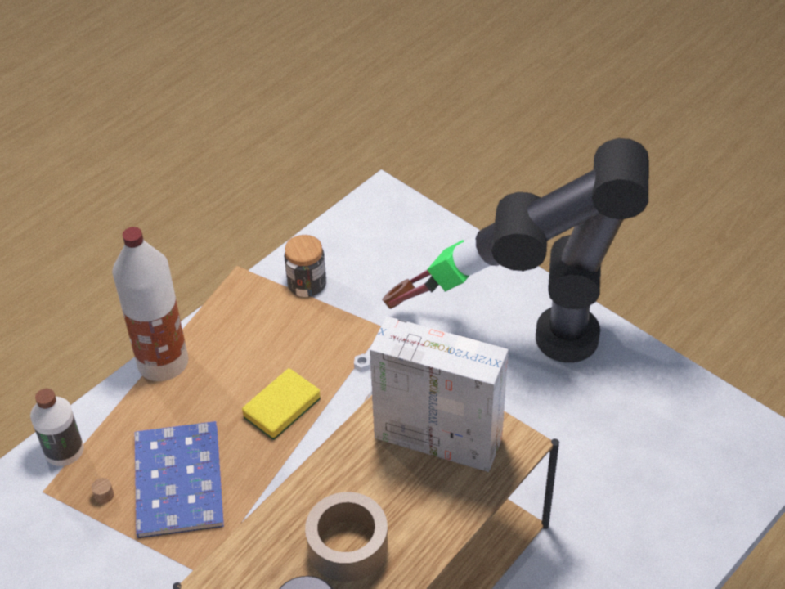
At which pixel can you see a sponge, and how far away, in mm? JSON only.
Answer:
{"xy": [281, 403], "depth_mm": 2172}

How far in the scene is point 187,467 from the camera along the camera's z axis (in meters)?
2.107

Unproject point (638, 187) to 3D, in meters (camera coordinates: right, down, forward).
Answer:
(0.358, -0.156, 1.940)

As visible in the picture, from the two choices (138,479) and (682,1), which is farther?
(682,1)

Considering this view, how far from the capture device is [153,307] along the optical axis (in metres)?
2.106

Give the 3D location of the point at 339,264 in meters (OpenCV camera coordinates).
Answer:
(-0.096, -0.054, 2.412)

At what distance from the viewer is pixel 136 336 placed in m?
2.163

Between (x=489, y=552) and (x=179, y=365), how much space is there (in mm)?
618

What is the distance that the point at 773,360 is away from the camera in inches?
135.25

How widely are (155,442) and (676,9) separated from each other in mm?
2902

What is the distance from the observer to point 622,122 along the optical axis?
4.062 metres

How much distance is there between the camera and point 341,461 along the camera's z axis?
1.859m

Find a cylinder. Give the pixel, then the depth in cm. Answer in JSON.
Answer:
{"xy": [102, 490], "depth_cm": 206.6}

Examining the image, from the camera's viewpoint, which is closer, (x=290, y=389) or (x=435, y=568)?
(x=435, y=568)

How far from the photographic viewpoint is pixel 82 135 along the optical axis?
13.367 feet

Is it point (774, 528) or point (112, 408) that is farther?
point (774, 528)

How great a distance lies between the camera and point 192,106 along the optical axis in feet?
13.625

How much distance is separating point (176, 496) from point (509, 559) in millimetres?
525

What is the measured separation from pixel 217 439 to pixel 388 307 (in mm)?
363
